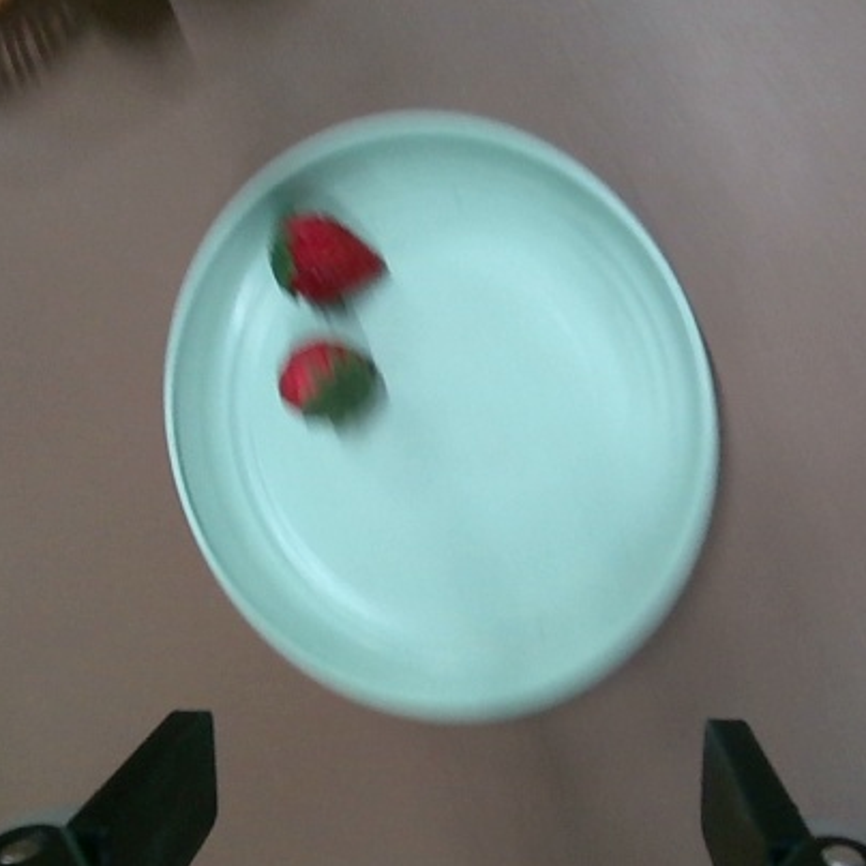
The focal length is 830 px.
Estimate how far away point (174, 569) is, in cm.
35.1
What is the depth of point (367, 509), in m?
0.310
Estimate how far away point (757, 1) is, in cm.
25.1
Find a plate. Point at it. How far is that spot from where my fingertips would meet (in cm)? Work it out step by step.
Where the fingertips would meet: pixel (460, 765), depth: about 16.4 cm
Plate: pixel (528, 637), depth: about 29.2 cm
Forward = object depth - fingertip depth = 29.2 - 16.4 = 12.8 cm
Right of the fingertips: about 1.6 cm
Down from the fingertips: about 0.3 cm
Distance = sqrt(forward^2 + right^2 + down^2) = sqrt(12.8^2 + 1.6^2 + 0.3^2) = 12.9 cm
